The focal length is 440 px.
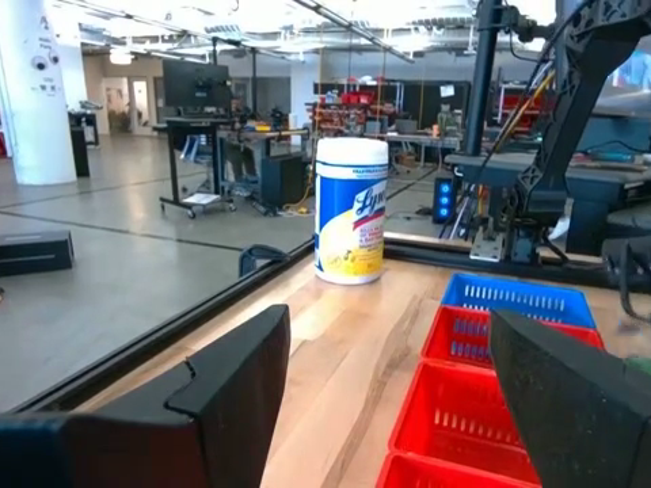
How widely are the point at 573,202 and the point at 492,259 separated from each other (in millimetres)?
309

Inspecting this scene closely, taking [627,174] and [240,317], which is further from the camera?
[627,174]

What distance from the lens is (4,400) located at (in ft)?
4.969

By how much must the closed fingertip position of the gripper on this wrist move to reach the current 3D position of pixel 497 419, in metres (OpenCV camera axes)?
(0.122, 0.122, 0.236)

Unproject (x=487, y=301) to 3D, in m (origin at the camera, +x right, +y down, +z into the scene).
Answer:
(0.197, 0.070, 0.522)

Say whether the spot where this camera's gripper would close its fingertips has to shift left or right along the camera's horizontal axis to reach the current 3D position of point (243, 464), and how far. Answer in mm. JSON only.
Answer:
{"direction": "left", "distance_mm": 31}

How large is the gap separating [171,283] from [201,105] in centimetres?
141.5

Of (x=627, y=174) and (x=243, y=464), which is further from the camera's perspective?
(x=627, y=174)

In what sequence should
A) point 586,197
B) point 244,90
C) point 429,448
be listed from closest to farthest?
point 429,448, point 586,197, point 244,90

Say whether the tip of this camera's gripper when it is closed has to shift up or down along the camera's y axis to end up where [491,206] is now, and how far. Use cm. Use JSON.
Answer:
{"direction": "up", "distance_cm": 8.3}

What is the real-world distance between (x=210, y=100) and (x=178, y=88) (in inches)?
10.37

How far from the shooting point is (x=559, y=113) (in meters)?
0.578

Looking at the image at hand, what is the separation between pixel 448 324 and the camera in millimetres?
446

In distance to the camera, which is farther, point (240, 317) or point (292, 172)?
point (292, 172)

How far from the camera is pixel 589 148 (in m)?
1.040

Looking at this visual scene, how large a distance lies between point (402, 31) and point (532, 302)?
472.1cm

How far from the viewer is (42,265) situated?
2555mm

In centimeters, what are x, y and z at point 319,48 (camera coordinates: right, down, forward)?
(-6.2, -211.0, 474.8)

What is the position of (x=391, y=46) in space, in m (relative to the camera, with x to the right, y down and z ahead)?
(0.703, -2.102, 4.651)

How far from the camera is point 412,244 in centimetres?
77.7

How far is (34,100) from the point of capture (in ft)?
12.798

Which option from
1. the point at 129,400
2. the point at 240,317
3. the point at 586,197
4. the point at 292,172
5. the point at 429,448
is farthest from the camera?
the point at 292,172

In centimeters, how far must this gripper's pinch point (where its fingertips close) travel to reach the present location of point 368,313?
44.0

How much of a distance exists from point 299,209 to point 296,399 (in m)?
3.405

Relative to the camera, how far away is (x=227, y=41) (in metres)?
4.817

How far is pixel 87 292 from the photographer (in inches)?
90.91

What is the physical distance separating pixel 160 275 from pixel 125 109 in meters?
3.468
